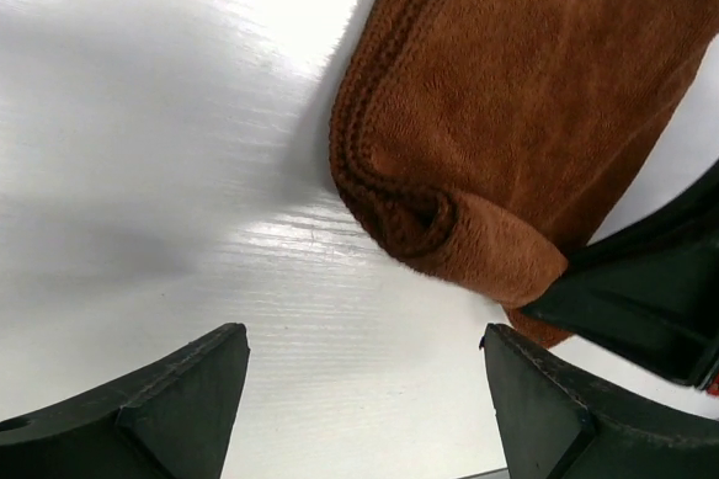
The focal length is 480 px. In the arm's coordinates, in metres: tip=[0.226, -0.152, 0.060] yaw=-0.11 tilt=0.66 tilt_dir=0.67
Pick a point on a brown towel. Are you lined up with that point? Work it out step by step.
Brown towel: pixel (505, 105)
Where the gripper would land if lowered vertically: (306, 272)
Offset right in the image ≈ 0.087 m
Offset up in the image ≈ 0.058 m
Image right, in the arm's axes = (cos(yaw), sin(yaw)) = (cos(-0.11), sin(-0.11)) = (0.994, -0.110)
Image up, in the arm's axes = (-sin(yaw), cos(yaw)) = (0.110, 0.994)
Move = offset right · image right + offset up · image up = 0.087 · (0.994, -0.110) + 0.058 · (0.110, 0.994) = (0.093, 0.048) m
Target = tip + move = (0.226, -0.152) + (0.093, 0.048) = (0.319, -0.104) m
Distance to move = √(0.093² + 0.048²) = 0.105 m
Lined up (within 0.02 m)? 0.105 ≥ 0.02, so no
